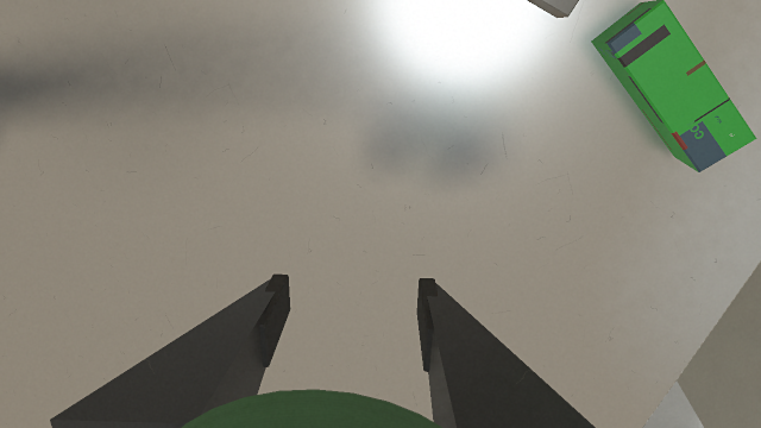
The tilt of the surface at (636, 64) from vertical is 90 degrees.
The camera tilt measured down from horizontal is 64 degrees.
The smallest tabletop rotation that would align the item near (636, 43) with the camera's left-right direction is 48 degrees.
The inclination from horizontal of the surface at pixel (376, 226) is 0 degrees.
